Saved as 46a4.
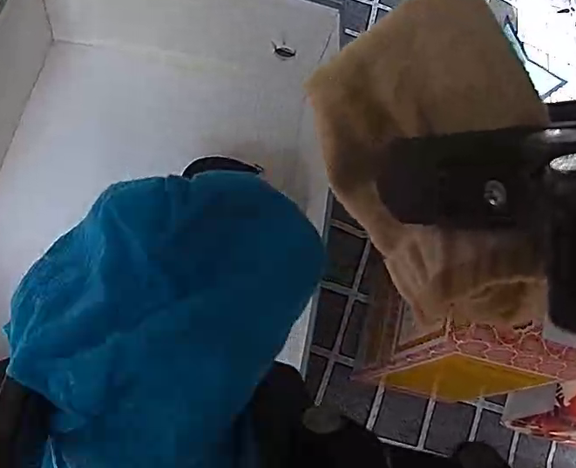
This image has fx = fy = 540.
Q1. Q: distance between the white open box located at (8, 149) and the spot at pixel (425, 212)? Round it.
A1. Around 0.31 m

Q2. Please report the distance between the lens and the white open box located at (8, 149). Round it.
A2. Around 0.32 m

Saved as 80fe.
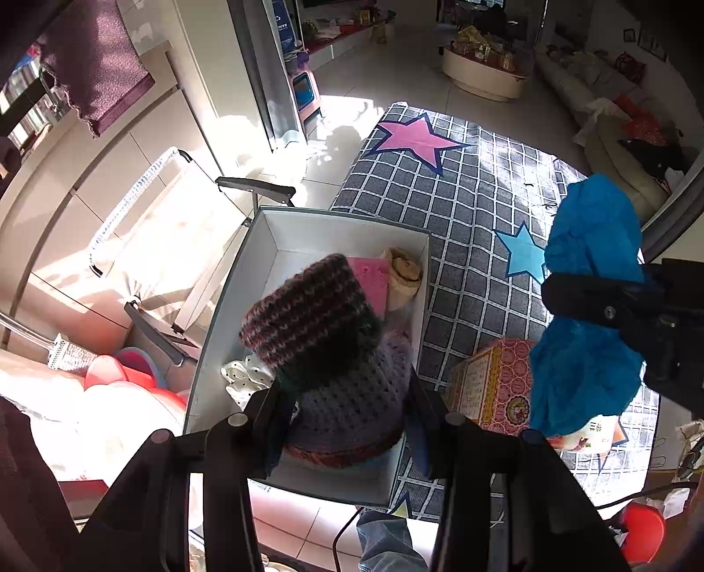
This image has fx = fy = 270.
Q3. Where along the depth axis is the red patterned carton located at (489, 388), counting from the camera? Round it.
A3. Around 0.18 m

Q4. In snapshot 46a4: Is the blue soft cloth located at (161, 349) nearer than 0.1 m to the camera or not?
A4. Yes

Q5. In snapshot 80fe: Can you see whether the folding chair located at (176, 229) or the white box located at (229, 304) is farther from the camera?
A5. The folding chair

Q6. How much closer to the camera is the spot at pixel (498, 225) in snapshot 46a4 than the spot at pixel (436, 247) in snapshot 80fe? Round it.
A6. 0.29 m

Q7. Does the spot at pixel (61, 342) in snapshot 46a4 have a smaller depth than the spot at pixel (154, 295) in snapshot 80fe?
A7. Yes

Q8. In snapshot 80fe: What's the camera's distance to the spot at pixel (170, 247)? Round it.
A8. Around 0.61 m

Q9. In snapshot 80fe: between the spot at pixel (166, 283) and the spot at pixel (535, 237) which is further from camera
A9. The spot at pixel (166, 283)

